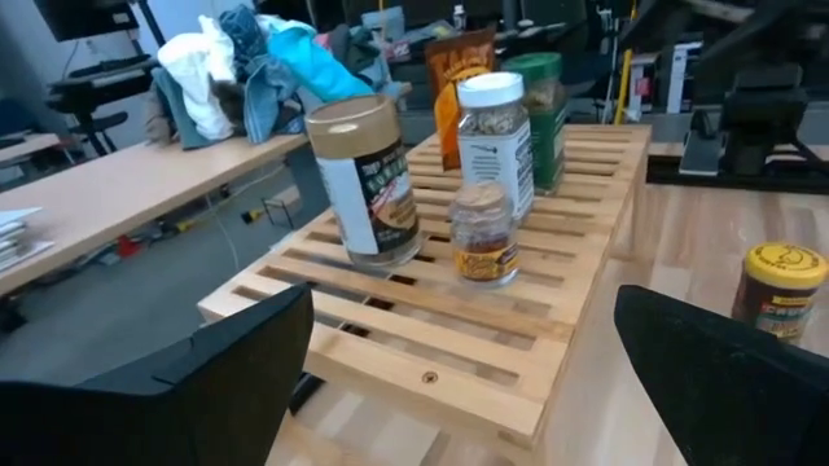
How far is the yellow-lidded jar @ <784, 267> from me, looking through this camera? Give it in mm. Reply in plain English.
The yellow-lidded jar @ <784, 267> has a depth from the camera of 320 mm.

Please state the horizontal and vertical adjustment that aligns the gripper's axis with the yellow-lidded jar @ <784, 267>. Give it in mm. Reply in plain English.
In the gripper's own frame, pointing the fingers straight at the yellow-lidded jar @ <784, 267> calls for a shift of 272 mm right and 76 mm down.

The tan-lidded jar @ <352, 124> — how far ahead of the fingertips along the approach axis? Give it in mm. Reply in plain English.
Depth-wise, along the approach, the tan-lidded jar @ <352, 124> lies in front of the fingers by 161 mm.

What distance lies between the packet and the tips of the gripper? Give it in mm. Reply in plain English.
The distance separating the packet from the fingertips is 345 mm.

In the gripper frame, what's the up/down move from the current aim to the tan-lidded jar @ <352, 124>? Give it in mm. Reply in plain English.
Relative to where the jaws point in the wrist view, the tan-lidded jar @ <352, 124> is 33 mm up.

